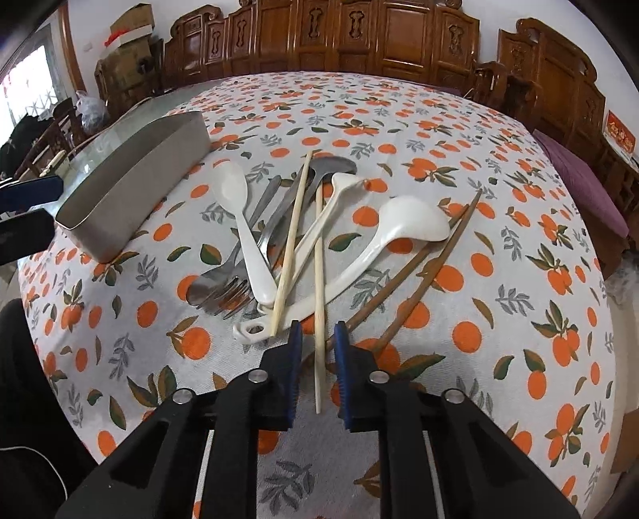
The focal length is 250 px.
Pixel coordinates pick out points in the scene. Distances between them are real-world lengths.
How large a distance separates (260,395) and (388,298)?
3.94 inches

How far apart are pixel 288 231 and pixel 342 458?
152 millimetres

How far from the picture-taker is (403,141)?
0.840 feet

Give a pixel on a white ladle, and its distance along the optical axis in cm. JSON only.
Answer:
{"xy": [403, 227], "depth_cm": 15.3}

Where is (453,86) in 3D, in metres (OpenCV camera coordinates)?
(0.629, -0.849, 0.773)

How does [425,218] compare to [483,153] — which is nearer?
[425,218]

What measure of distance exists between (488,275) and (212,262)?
0.204 metres

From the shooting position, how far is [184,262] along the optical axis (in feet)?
0.558

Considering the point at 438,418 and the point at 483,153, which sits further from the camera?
the point at 483,153

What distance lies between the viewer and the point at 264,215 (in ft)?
0.630

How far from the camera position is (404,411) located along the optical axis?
0.203ft

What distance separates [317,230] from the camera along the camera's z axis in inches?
6.80

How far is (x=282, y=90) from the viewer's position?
412 millimetres

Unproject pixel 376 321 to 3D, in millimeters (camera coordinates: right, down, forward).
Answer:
(34, 30, 139)

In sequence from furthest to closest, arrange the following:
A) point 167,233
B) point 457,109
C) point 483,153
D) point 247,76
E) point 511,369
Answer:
point 247,76
point 457,109
point 483,153
point 167,233
point 511,369

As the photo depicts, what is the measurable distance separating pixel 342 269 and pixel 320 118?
254 mm

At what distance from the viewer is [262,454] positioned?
0.099 meters

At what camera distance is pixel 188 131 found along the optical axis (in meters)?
0.218
